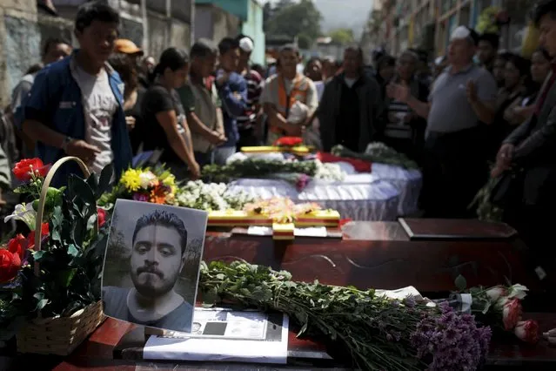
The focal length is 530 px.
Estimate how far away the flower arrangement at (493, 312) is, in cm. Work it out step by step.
Endpoints: (449, 294), (539, 335)
Actual size: about 30.5 cm
Size in the image = sqrt((539 - 449)^2 + (335 - 294)^2) = 99 px
Depth = focal length * actual size / size in the image = 530 * 30.5 / 99 = 163.3 cm
